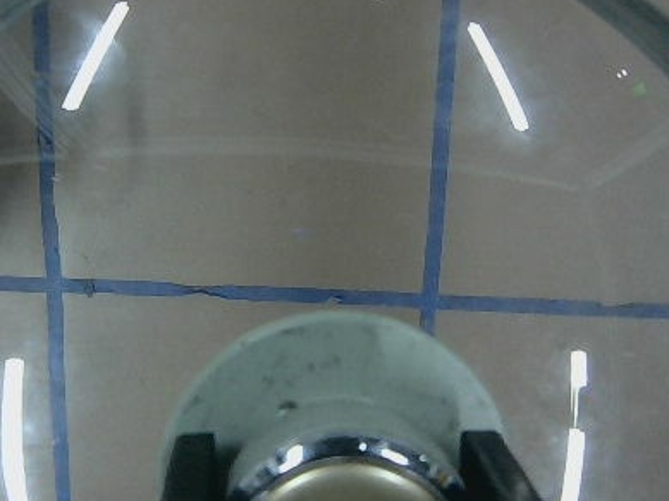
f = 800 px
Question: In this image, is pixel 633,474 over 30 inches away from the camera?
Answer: No

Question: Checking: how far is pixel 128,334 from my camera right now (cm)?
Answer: 50.4 centimeters

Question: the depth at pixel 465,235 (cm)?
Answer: 48.8 centimeters

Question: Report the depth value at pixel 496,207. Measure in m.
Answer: 0.482 meters

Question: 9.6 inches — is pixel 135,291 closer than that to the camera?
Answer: No

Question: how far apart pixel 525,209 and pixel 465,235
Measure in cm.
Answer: 3.8 centimeters

